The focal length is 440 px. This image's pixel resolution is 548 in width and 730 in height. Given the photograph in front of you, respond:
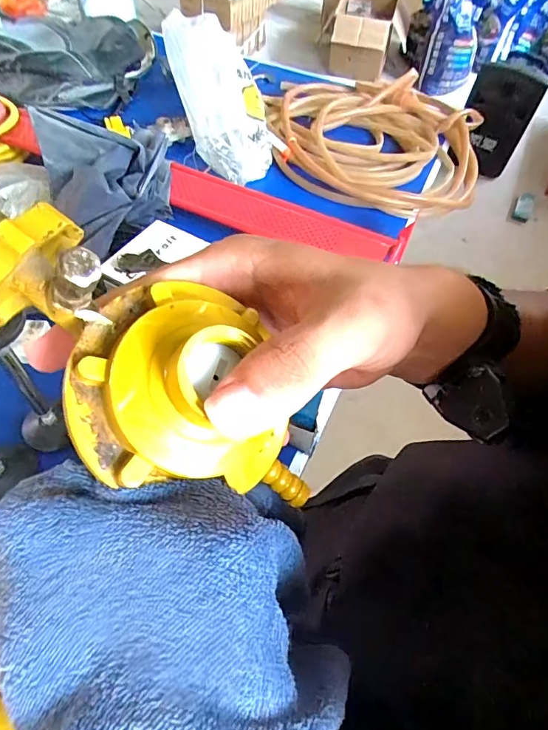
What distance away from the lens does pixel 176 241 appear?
885 millimetres

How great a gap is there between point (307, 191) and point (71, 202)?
62.6cm

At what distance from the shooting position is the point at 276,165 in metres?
1.289

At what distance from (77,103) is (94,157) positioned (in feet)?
2.352

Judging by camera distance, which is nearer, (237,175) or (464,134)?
(237,175)

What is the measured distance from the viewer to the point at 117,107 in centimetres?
149.3

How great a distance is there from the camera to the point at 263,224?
1.048 metres

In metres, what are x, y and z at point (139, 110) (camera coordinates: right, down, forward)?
(-0.469, -0.885, 1.519)

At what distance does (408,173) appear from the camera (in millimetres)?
1275

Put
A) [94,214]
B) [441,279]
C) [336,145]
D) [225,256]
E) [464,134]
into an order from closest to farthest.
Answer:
1. [225,256]
2. [441,279]
3. [94,214]
4. [336,145]
5. [464,134]

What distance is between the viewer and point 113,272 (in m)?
0.827

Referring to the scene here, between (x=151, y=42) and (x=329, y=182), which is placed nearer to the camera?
(x=329, y=182)

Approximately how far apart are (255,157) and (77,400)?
4.079 feet

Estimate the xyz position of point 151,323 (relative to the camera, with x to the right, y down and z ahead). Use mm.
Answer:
(-41, -14, 147)

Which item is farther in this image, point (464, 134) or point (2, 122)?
point (464, 134)

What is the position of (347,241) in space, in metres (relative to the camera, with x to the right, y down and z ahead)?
(0.167, -0.283, 1.012)

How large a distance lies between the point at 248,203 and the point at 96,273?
1.016 metres

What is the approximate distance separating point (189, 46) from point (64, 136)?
450 mm

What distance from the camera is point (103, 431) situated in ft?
0.477

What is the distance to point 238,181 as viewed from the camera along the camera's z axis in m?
1.182

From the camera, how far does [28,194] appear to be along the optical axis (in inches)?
38.80

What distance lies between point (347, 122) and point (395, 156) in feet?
0.753

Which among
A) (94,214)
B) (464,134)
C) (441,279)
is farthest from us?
(464,134)
